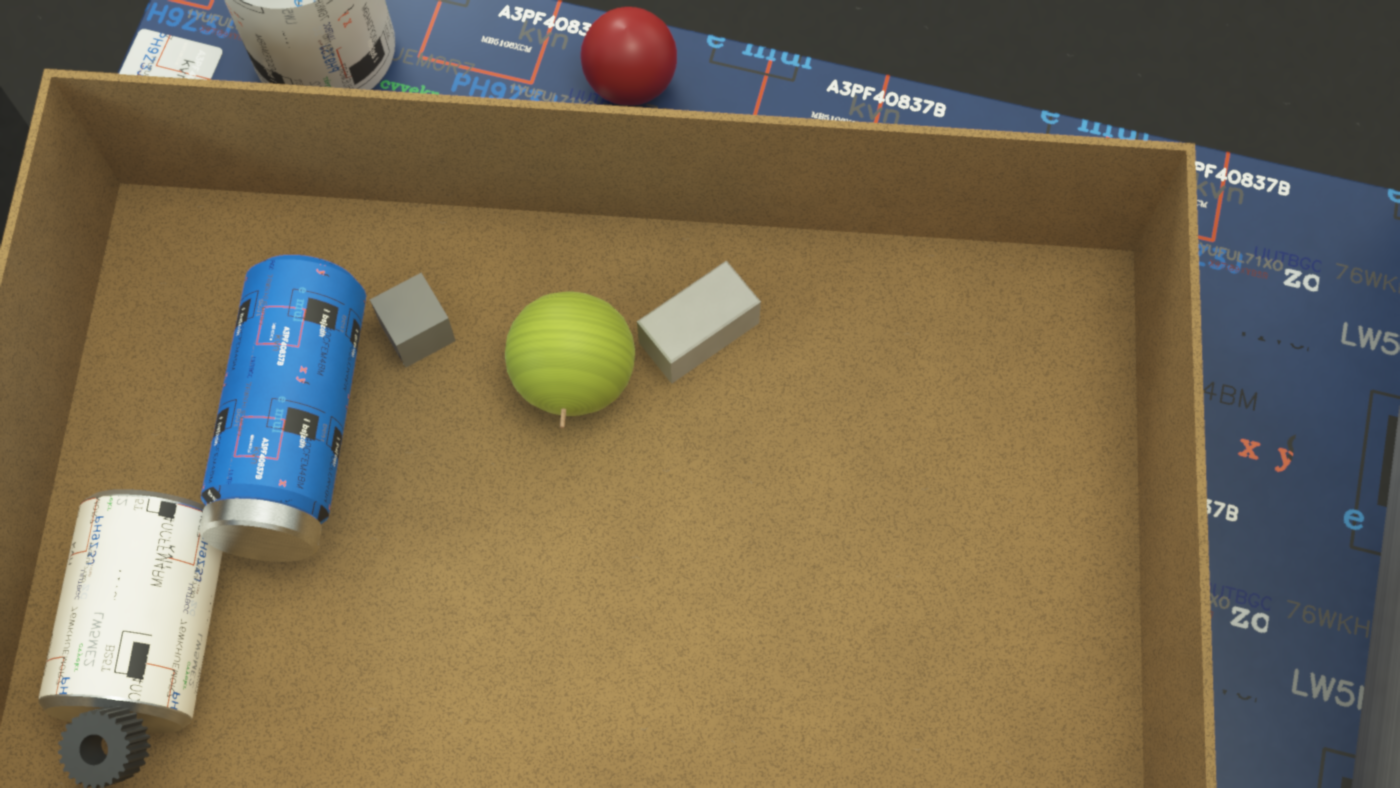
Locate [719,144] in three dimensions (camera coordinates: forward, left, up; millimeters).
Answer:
(928, -10, 133)

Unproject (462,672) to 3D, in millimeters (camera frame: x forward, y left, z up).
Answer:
(917, 125, -146)

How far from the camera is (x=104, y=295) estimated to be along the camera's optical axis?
0.997 m

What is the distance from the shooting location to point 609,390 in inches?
36.55

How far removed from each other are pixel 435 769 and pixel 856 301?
34.7 cm

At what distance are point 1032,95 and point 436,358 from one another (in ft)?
4.009

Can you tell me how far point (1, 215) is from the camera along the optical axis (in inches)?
58.28

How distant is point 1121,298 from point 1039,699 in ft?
0.782

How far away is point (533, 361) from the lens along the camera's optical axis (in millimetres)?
916

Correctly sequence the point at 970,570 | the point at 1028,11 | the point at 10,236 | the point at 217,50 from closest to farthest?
the point at 10,236 < the point at 970,570 < the point at 217,50 < the point at 1028,11

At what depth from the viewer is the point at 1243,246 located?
101.2 cm

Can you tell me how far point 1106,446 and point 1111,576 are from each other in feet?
0.243

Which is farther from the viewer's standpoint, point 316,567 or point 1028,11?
point 1028,11

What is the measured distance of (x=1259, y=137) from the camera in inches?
79.19

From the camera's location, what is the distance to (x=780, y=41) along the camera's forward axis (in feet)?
6.753

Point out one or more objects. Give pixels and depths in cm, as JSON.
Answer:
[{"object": "block", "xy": [698, 321], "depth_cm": 95.7}, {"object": "ball", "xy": [628, 56], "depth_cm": 99.7}]

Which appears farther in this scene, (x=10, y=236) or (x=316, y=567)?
(x=316, y=567)

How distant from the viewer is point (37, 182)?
2.973ft
